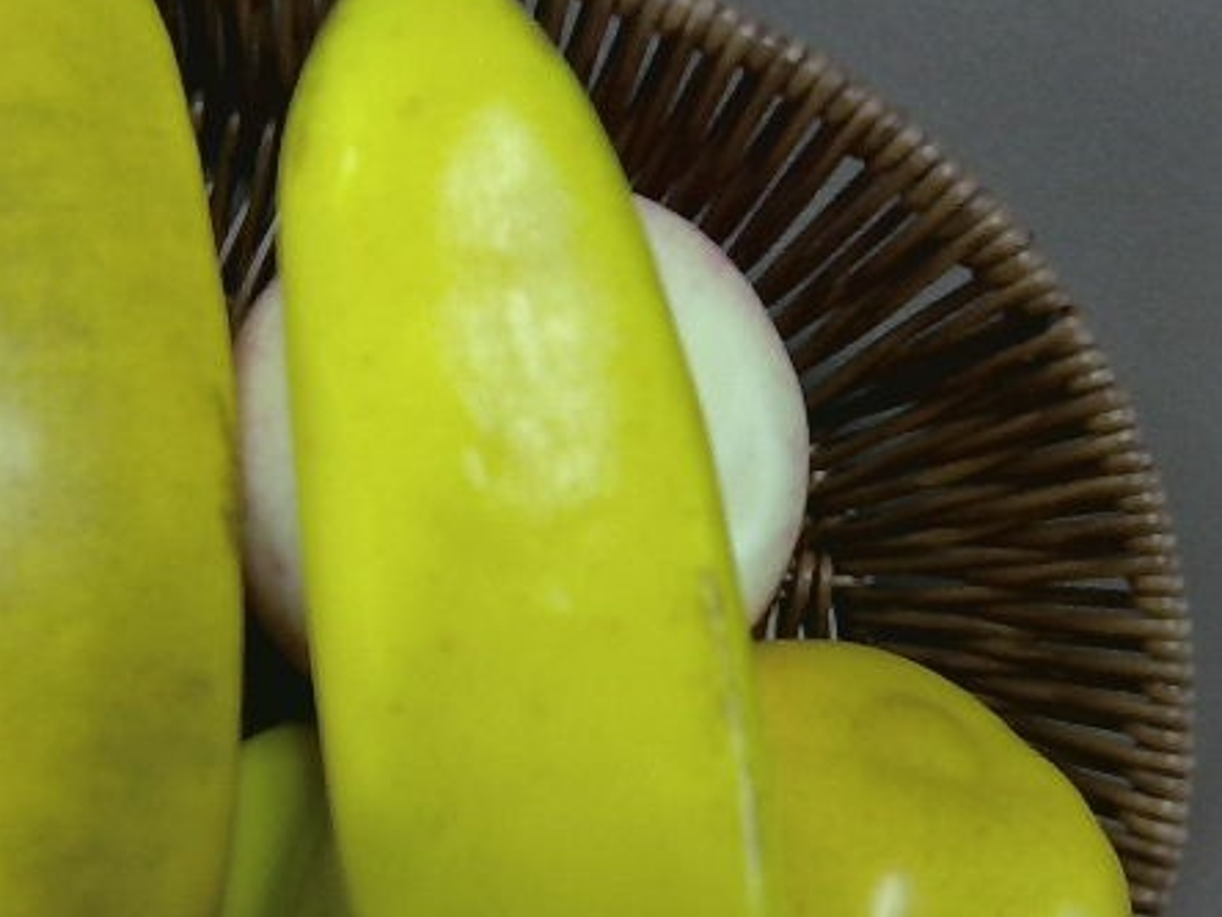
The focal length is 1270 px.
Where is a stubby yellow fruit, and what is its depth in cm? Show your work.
Pixel: (529, 623)
Endpoints: (310, 589), (725, 541)
Apparent size = sqrt((725 - 310)^2 + (589 - 541)^2) = 418 px
Actual size: about 3.7 cm
Depth = focal length * actual size / apparent size = 1270 * 3.7 / 418 = 11.2 cm
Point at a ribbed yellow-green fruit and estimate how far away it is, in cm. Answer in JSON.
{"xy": [64, 497], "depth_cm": 14.1}
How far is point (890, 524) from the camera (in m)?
0.209
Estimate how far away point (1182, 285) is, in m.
0.219
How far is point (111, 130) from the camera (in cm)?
16.0
